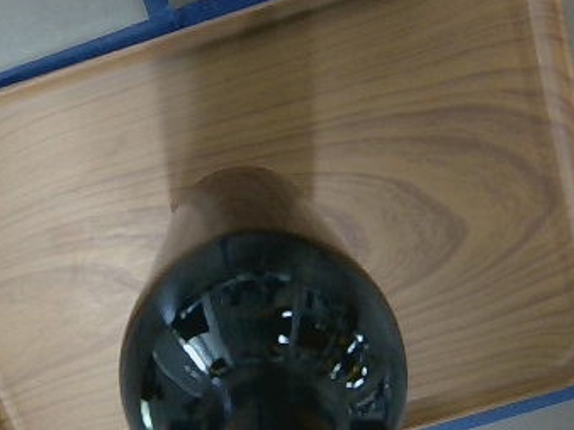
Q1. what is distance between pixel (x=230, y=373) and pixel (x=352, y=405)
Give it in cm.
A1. 2.9 cm.

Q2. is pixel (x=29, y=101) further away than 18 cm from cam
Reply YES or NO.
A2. YES.

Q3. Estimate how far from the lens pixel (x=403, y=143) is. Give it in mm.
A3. 361 mm.

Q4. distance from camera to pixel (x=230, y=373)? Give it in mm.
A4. 170 mm.

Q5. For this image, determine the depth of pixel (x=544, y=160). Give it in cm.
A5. 37.1 cm.

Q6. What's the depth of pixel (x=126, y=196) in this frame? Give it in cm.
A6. 35.4 cm.

